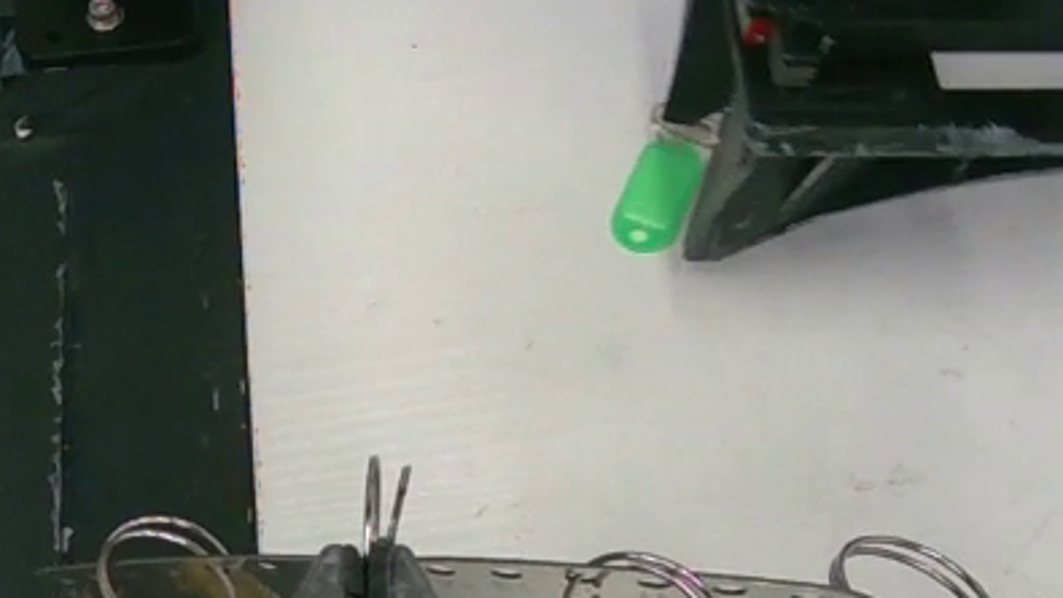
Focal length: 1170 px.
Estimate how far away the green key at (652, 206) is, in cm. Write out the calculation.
Real size ≈ 4.1 cm
Edges: (633, 251), (682, 140)
Apparent size = sqrt((682 - 633)^2 + (251 - 140)^2) = 121 px
Depth = focal length * real size / apparent size = 1170 * 4.1 / 121 = 39.6 cm
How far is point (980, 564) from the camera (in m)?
0.352
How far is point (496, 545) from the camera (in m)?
0.359
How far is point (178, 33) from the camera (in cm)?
43.8
